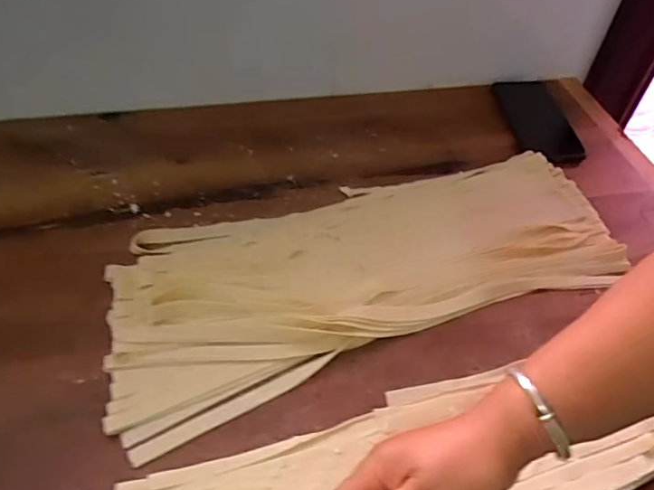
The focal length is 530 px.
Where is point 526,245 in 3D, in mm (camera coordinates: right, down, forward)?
(208, 0, 545)

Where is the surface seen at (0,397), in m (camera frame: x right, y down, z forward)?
(-0.256, 0.119, 0.442)

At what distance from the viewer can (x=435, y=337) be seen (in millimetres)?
487

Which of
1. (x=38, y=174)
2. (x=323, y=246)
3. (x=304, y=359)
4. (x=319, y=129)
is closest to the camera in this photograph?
(x=304, y=359)

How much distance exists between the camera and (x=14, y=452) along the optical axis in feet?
1.368

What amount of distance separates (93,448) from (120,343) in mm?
82

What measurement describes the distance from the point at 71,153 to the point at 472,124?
19.78 inches

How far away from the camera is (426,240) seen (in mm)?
544

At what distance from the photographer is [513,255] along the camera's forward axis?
53.6 cm

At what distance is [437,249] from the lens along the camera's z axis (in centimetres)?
54.0

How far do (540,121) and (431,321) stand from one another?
380mm

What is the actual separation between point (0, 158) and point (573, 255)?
25.00 inches

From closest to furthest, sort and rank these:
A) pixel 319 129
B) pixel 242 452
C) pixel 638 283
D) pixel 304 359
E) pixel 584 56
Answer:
pixel 638 283 → pixel 242 452 → pixel 304 359 → pixel 319 129 → pixel 584 56

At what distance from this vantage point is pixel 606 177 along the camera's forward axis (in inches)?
25.22

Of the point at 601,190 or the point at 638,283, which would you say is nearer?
the point at 638,283

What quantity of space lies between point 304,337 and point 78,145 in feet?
1.210

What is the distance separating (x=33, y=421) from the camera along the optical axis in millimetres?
431

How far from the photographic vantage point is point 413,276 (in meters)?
0.512

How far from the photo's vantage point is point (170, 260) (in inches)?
20.60

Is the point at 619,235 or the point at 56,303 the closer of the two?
the point at 56,303

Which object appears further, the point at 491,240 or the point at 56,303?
the point at 491,240

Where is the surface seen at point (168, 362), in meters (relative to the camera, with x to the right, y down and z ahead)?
(-0.131, 0.097, 0.458)

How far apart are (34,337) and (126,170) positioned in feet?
0.693
